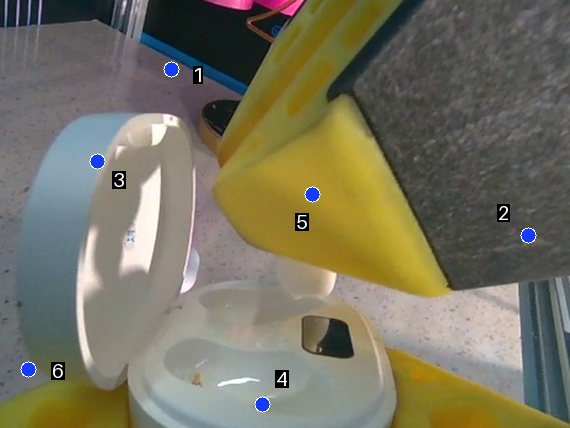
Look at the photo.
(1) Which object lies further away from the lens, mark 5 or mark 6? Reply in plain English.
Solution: Mark 6 is the farther one.
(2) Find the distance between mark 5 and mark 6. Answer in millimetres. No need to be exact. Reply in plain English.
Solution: Close to 252 millimeters.
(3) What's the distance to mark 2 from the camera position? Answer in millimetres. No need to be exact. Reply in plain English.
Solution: It's roughly 64 millimeters from the lens.
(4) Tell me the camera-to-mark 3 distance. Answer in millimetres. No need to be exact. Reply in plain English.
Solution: Its depth is about 56 millimeters.
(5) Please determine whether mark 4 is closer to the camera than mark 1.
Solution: Yep.
